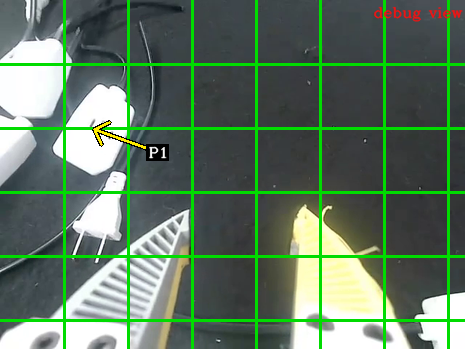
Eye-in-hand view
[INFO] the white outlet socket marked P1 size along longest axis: 2 inches
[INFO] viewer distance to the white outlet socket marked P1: 7 inches
